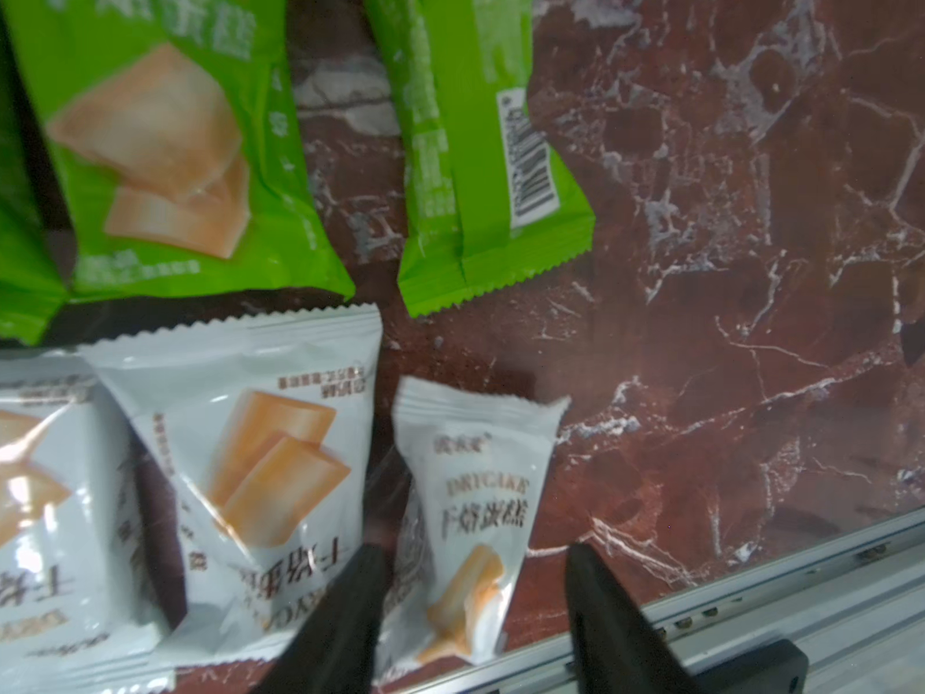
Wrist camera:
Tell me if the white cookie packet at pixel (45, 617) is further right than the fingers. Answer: No.
